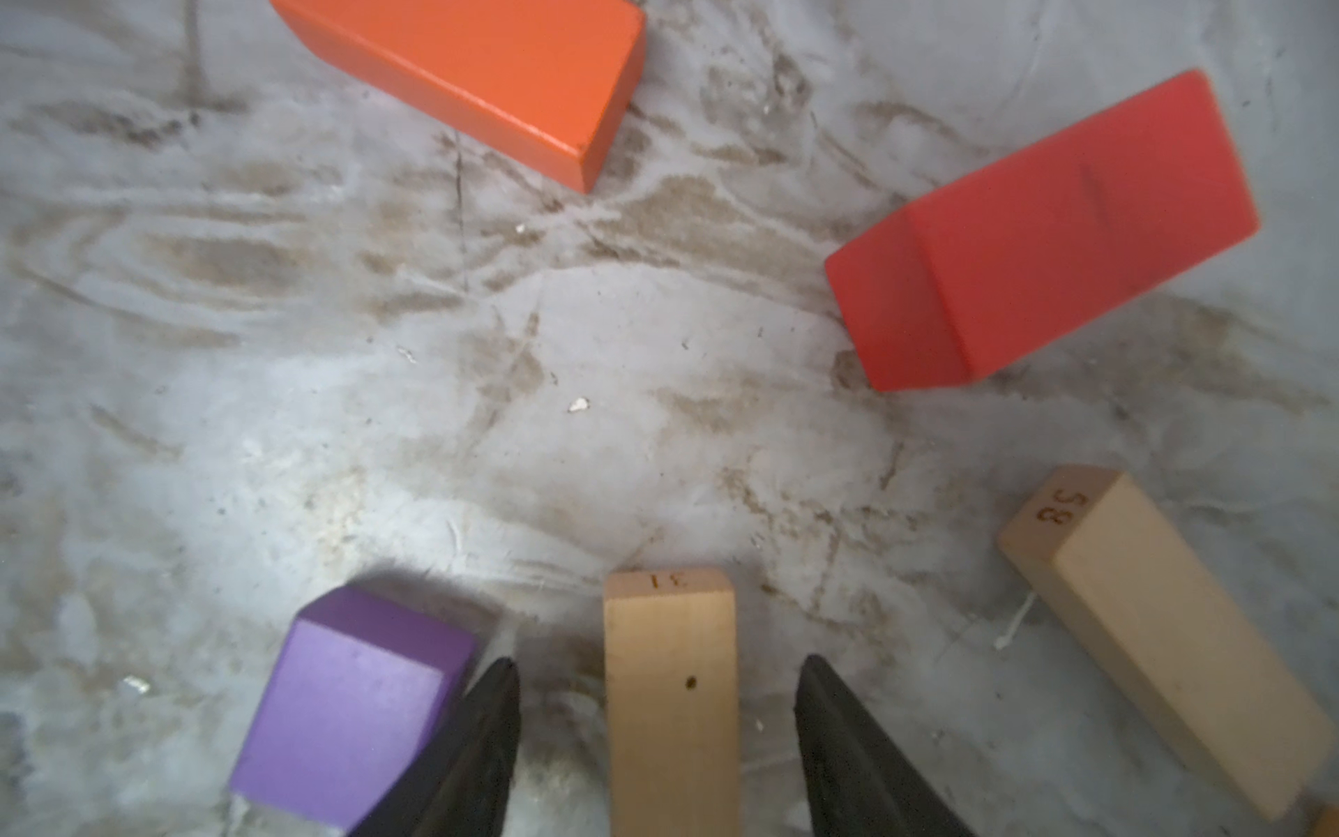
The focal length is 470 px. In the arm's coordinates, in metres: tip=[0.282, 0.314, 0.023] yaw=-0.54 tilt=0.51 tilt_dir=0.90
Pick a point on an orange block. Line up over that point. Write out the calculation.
Orange block: pixel (523, 71)
Going straight down, the gripper lands at: (654, 683)
Error right in the image ≈ -0.023 m
Error up in the image ≈ 0.107 m
Image right, in the arm's axes = (cos(yaw), sin(yaw)) = (cos(-0.54), sin(-0.54)) = (0.858, -0.514)
Image up, in the arm's axes = (-sin(yaw), cos(yaw)) = (0.514, 0.858)
Move = error right × image right + error up × image up = -0.023 × (0.858, -0.514) + 0.107 × (0.514, 0.858) = (0.035, 0.104) m
Goal = tip + move = (0.282, 0.314) + (0.035, 0.104) = (0.317, 0.418) m
Distance to move = √(0.035² + 0.104²) = 0.110 m
Lined up to begin with (within 0.02 m)? 0.110 ≥ 0.02, so no
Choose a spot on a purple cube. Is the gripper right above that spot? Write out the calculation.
Purple cube: pixel (369, 667)
Going straight down, the gripper lands at: (654, 683)
Error right in the image ≈ -0.050 m
Error up in the image ≈ 0.009 m
Image right, in the arm's axes = (cos(yaw), sin(yaw)) = (cos(-0.54), sin(-0.54)) = (0.858, -0.514)
Image up, in the arm's axes = (-sin(yaw), cos(yaw)) = (0.514, 0.858)
Move = error right × image right + error up × image up = -0.050 × (0.858, -0.514) + 0.009 × (0.514, 0.858) = (-0.038, 0.033) m
Goal = tip + move = (0.282, 0.314) + (-0.038, 0.033) = (0.244, 0.347) m
Distance to move = √((-0.038)² + 0.033²) = 0.050 m
Lined up (within 0.02 m)? 0.050 ≥ 0.02, so no
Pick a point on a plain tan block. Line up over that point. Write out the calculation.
Plain tan block: pixel (1104, 559)
Going straight down, the gripper lands at: (654, 683)
Error right in the image ≈ 0.090 m
Error up in the image ≈ 0.023 m
Image right, in the arm's axes = (cos(yaw), sin(yaw)) = (cos(-0.54), sin(-0.54)) = (0.858, -0.514)
Image up, in the arm's axes = (-sin(yaw), cos(yaw)) = (0.514, 0.858)
Move = error right × image right + error up × image up = 0.090 × (0.858, -0.514) + 0.023 × (0.514, 0.858) = (0.089, -0.027) m
Goal = tip + move = (0.282, 0.314) + (0.089, -0.027) = (0.371, 0.287) m
Distance to move = √(0.089² + (-0.027)²) = 0.093 m
Lined up to begin with (within 0.02 m)? 0.093 ≥ 0.02, so no
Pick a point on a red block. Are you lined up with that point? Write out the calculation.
Red block: pixel (1039, 242)
Going straight down, the gripper lands at: (654, 683)
Error right in the image ≈ 0.062 m
Error up in the image ≈ 0.076 m
Image right, in the arm's axes = (cos(yaw), sin(yaw)) = (cos(-0.54), sin(-0.54)) = (0.858, -0.514)
Image up, in the arm's axes = (-sin(yaw), cos(yaw)) = (0.514, 0.858)
Move = error right × image right + error up × image up = 0.062 × (0.858, -0.514) + 0.076 × (0.514, 0.858) = (0.092, 0.033) m
Goal = tip + move = (0.282, 0.314) + (0.092, 0.033) = (0.374, 0.347) m
Distance to move = √(0.092² + 0.033²) = 0.098 m
Lined up (within 0.02 m)? 0.098 ≥ 0.02, so no
